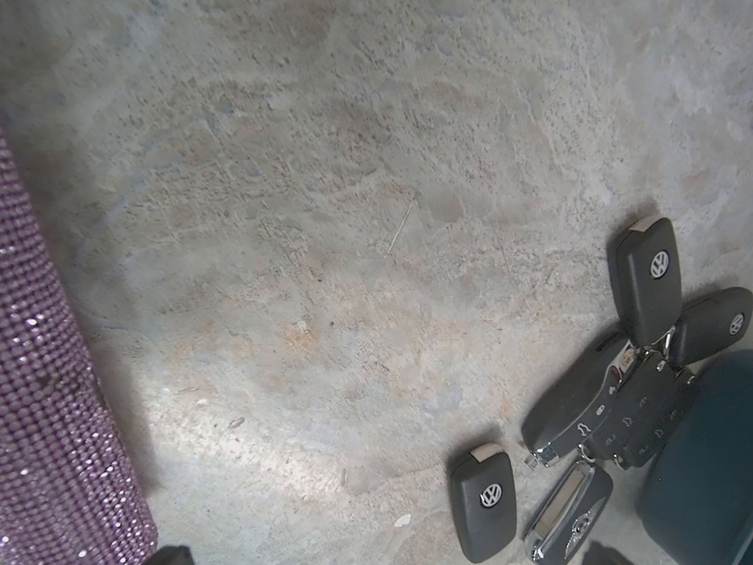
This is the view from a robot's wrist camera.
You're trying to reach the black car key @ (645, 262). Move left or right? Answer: Right
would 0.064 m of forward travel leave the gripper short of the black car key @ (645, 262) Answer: Yes
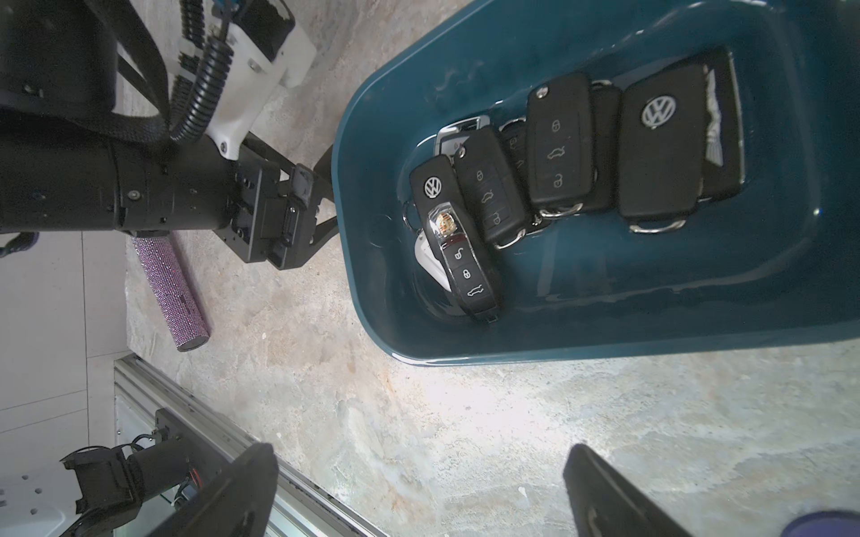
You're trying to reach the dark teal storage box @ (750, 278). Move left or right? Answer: Right
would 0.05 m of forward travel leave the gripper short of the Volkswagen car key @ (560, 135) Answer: Yes
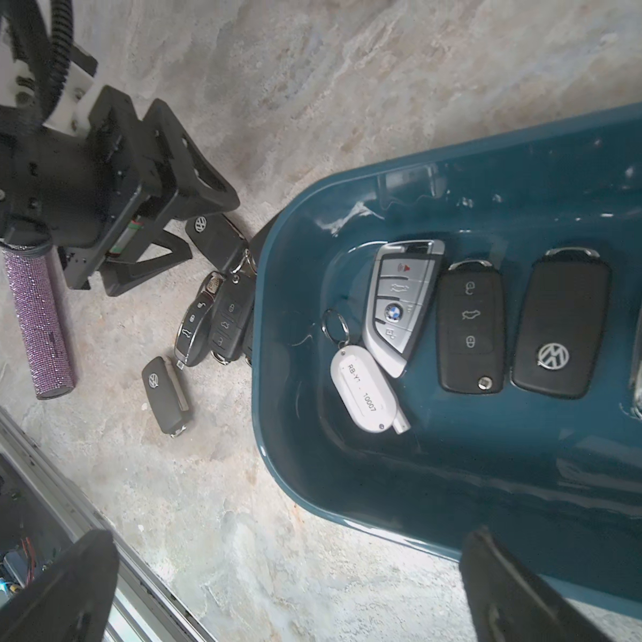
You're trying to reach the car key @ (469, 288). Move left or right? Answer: Right
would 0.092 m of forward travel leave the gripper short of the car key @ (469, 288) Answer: Yes
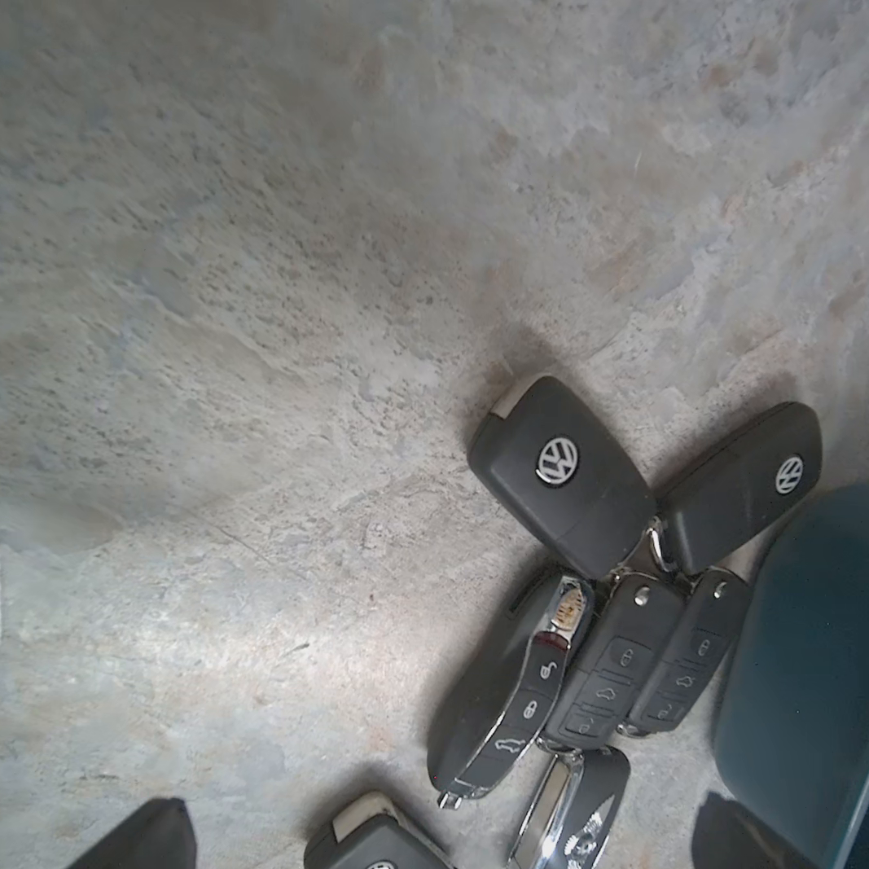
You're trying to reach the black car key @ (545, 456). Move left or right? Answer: Right
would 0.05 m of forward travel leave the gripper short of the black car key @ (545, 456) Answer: Yes
